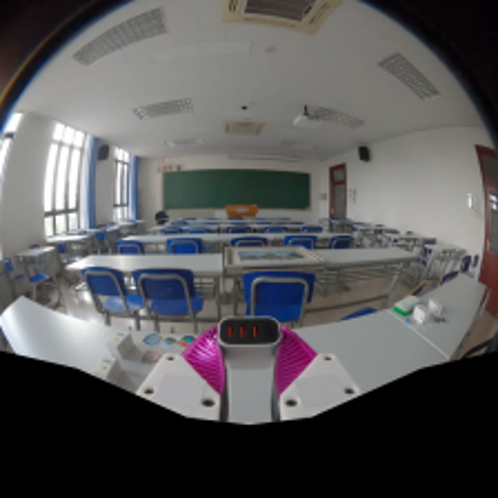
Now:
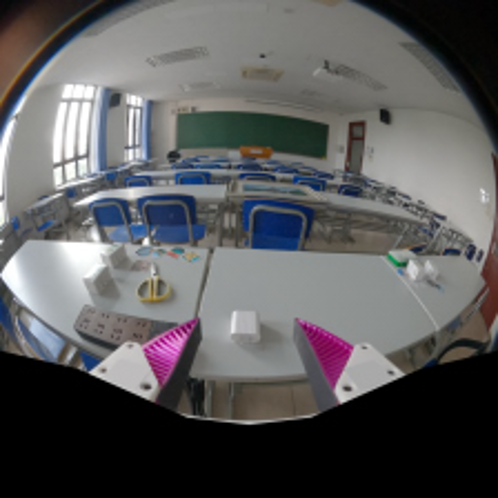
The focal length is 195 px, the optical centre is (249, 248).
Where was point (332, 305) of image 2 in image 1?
[353, 376]
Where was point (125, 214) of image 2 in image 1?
[120, 286]
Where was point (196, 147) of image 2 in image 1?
[183, 208]
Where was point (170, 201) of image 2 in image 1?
[167, 275]
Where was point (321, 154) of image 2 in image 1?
[305, 205]
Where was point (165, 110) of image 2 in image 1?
[152, 167]
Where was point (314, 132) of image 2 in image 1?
[296, 183]
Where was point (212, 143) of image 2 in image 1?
[198, 203]
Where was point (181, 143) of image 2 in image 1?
[167, 203]
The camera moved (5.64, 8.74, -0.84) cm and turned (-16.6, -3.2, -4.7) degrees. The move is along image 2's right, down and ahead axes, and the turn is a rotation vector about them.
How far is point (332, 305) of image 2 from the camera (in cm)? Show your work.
Match in image 1: (353, 376)
Lens distortion: too large to triangulate
Depth ≈ 39.7 cm
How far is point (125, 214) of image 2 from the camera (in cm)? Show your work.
Match in image 1: (120, 286)
Lens distortion: too large to triangulate
Depth ≈ 105.1 cm
